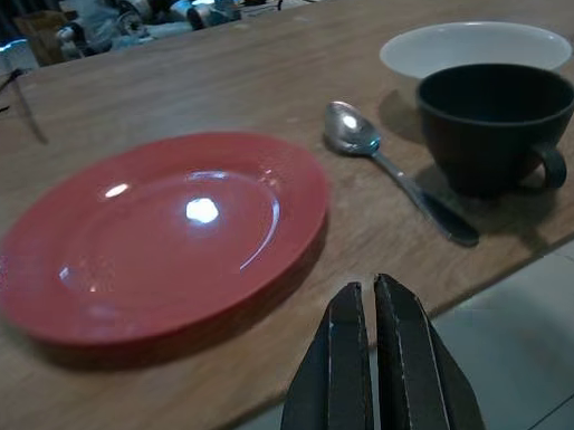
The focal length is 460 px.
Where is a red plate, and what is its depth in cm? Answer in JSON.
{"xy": [156, 230], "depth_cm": 30.3}
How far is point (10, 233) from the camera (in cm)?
29.3
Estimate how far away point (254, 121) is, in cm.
42.9
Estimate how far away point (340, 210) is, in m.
0.306
